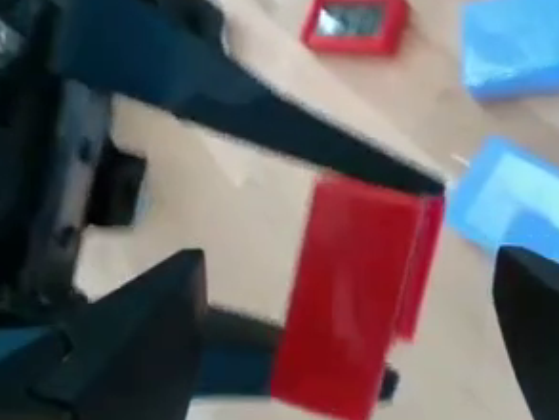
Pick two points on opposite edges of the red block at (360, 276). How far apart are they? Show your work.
True size: about 3.4 cm
Endpoints: (328, 415), (381, 190)
Apparent size = sqrt((381 - 328)^2 + (415 - 190)^2) = 231 px
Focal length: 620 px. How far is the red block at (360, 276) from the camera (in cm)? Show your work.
Depth = focal length * true size / apparent size = 620 * 3.4 / 231 = 9.1 cm
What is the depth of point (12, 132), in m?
0.13
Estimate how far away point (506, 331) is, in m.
0.10
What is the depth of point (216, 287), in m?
0.38
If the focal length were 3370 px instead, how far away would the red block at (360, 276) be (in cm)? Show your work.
Depth = focal length * true size / apparent size = 3370 * 3.4 / 231 = 49.6 cm
